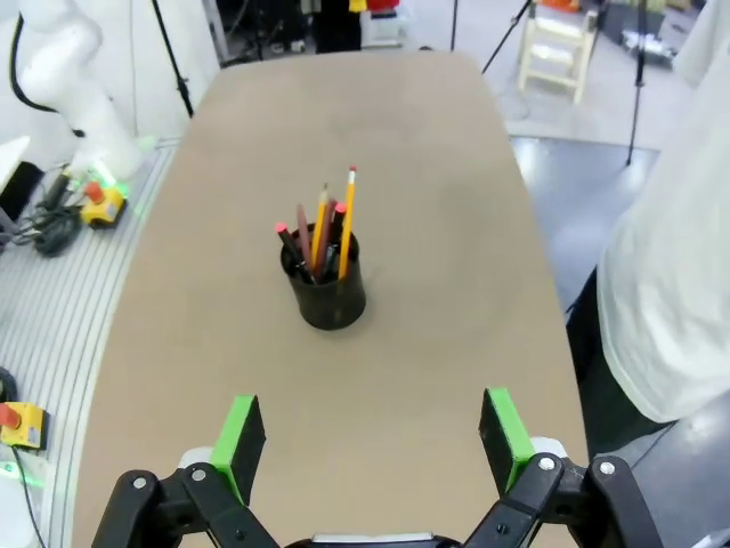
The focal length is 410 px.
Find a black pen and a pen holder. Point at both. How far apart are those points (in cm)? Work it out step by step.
Black pen: pixel (282, 231), depth: about 41.7 cm
Pen holder: pixel (333, 303), depth: about 43.7 cm
Gap across the image: about 9.1 cm
Depth gap = 43.7 - 41.7 = 2.0 cm
Total distance = sqrt(gap across the image^2 + depth gap^2) = sqrt(9.1^2 + 2.0^2) = 9.3 cm
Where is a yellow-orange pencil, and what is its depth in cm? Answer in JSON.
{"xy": [343, 254], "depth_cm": 43.7}
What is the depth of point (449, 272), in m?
0.52
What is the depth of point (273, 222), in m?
0.58
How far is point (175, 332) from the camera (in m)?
0.49
